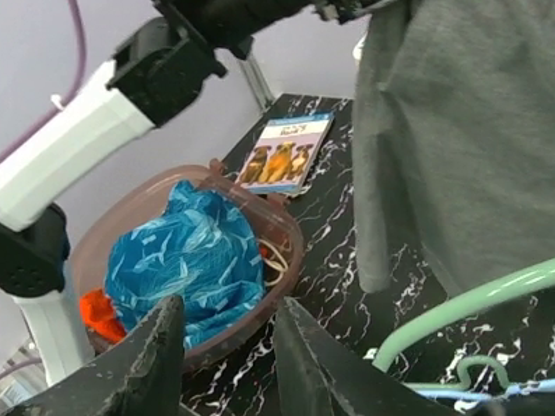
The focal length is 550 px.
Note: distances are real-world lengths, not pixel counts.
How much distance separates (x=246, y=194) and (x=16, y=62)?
17.40 inches

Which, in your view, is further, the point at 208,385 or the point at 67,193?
the point at 67,193

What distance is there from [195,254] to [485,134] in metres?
0.52

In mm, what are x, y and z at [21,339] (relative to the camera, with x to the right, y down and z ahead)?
(-484, 250, 987)

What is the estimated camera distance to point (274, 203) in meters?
0.85

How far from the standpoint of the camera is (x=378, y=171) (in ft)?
1.47

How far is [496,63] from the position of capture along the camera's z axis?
35.5 cm

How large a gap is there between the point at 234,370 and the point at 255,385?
46mm

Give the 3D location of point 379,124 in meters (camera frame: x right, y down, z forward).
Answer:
(0.077, -0.063, 0.430)

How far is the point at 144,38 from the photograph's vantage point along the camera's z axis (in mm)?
441

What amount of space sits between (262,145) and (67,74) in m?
0.41

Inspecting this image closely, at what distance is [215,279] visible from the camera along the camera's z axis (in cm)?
81.2

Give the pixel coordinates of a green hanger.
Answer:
(533,278)

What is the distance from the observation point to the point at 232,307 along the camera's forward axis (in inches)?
30.28

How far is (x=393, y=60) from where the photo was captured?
0.39 m

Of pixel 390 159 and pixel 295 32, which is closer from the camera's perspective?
pixel 390 159

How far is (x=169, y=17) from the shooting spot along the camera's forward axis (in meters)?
0.42
